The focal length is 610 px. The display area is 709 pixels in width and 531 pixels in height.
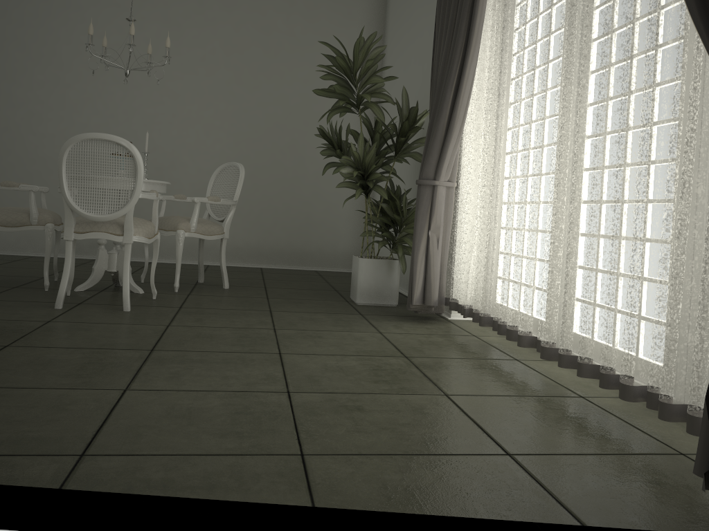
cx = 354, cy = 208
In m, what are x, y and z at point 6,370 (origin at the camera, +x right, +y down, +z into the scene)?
(-1.32, 0.62, 2.32)

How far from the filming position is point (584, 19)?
2.70m

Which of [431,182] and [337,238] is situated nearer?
[431,182]

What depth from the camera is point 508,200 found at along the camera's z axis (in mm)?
3233

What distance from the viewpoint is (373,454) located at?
1.75 meters

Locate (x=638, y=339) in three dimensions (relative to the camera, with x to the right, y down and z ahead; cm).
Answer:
(98, 46, 212)

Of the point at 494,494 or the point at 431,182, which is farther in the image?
the point at 431,182

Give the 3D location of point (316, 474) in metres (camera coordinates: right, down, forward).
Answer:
(-0.10, 0.70, 1.59)

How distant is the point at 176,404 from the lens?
2.07 metres

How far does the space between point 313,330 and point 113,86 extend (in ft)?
14.8

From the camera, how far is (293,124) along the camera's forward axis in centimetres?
707

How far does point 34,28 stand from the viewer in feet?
21.6

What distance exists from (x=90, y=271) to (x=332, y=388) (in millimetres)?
3952

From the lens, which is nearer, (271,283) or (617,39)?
(617,39)

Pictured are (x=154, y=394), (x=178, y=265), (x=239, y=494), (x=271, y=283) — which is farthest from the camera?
(x=271, y=283)

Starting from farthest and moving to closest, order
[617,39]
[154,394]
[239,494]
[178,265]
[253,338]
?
[178,265]
[253,338]
[617,39]
[154,394]
[239,494]

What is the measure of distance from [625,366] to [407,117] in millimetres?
2616

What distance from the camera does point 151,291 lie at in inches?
181

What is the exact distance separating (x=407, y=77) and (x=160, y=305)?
329 centimetres

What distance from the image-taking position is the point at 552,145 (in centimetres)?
285

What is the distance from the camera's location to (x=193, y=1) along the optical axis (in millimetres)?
6870

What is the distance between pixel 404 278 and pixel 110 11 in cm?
436

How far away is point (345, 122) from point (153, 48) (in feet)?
7.54
